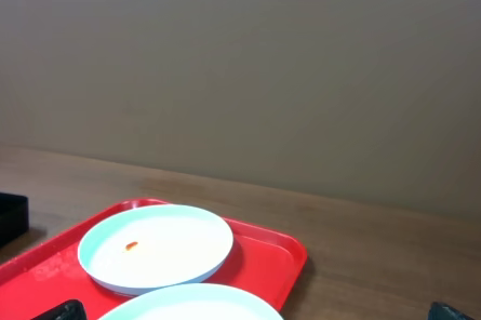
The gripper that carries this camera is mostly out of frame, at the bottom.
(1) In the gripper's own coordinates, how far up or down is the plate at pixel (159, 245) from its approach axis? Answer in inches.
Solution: 7.1 in down.
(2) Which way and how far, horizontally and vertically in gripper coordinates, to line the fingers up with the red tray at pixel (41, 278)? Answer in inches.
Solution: 9.4 in left and 7.1 in down.
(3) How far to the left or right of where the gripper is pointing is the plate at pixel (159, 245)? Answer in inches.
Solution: 5.0 in left.
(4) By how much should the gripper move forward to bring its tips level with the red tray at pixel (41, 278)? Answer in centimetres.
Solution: 23.7 cm.
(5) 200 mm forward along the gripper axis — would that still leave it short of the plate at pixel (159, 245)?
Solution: Yep.
